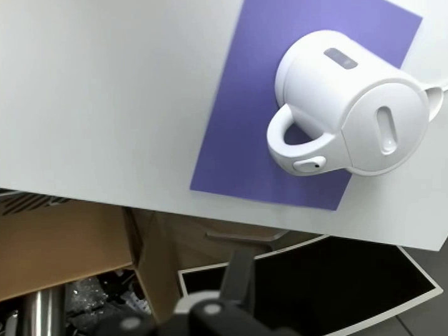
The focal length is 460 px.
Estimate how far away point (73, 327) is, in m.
1.130
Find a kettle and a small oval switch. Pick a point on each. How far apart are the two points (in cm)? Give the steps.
Kettle: at (322, 82), depth ≈ 51.8 cm
Small oval switch: at (309, 164), depth ≈ 50.8 cm
Gap across the image ≈ 9.4 cm
Depth gap = 51.8 − 50.8 = 1.0 cm
Total distance = √(gap across the image² + depth gap²) = √(9.4² + 1.0²) = 9.5 cm
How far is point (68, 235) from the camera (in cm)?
103.3
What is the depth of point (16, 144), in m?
0.547
